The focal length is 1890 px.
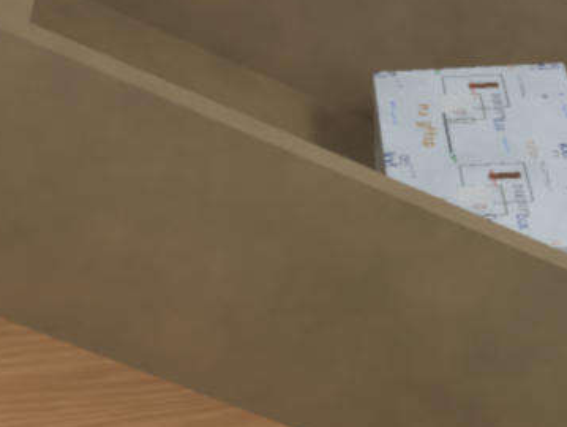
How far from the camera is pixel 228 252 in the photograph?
743mm

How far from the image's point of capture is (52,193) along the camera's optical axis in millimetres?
726

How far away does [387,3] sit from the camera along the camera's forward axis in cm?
100.6

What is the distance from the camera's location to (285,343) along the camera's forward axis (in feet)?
2.522

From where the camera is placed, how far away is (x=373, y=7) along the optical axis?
1.006 m

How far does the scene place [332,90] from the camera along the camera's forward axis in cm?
103.4

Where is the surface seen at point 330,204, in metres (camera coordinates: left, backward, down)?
(-0.018, -0.732, -0.003)

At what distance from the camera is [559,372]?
78.1 cm

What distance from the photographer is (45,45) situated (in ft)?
2.270

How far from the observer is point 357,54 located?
1022mm
